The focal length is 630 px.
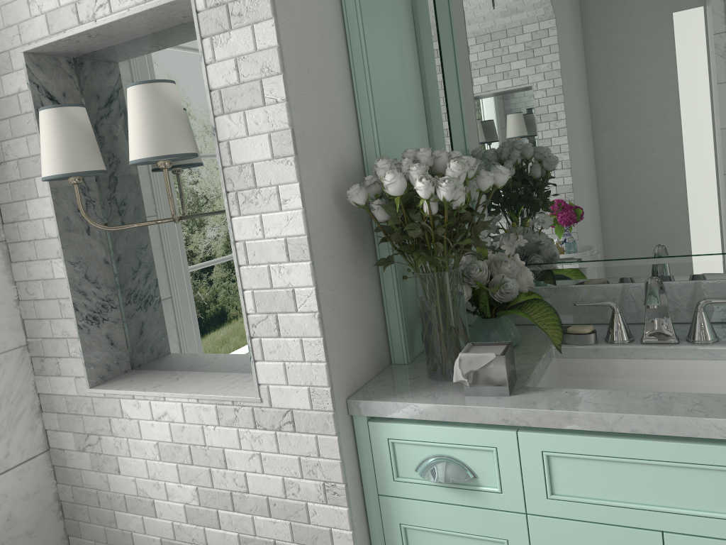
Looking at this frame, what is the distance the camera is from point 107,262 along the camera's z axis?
216 centimetres

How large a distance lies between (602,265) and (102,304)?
166 centimetres

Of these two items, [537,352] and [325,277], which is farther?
[537,352]

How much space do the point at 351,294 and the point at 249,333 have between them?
30 cm

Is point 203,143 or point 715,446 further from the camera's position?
point 203,143

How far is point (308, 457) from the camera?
171 centimetres

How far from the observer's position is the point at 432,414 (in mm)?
1588

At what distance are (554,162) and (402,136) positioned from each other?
0.51 m

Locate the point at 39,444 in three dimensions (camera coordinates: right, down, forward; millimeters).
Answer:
(-1132, 693, 2196)

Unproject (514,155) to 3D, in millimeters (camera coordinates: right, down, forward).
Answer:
(508, -302, 2107)

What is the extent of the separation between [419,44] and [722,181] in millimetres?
1053

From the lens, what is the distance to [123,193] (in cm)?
211

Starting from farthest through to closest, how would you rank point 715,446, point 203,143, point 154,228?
point 154,228, point 203,143, point 715,446

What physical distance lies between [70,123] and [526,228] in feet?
4.80

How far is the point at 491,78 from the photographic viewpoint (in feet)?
6.88

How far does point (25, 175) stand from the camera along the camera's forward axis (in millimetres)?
2038

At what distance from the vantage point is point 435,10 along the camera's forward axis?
2.15 metres

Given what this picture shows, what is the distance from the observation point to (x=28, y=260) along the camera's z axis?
6.91 ft

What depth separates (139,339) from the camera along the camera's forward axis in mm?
2191

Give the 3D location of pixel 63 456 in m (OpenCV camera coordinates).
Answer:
(-1.05, 0.74, 2.20)

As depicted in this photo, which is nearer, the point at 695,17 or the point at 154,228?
the point at 695,17

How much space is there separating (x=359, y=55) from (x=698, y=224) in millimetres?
1133

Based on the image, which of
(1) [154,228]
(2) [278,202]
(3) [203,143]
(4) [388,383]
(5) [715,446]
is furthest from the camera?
(1) [154,228]
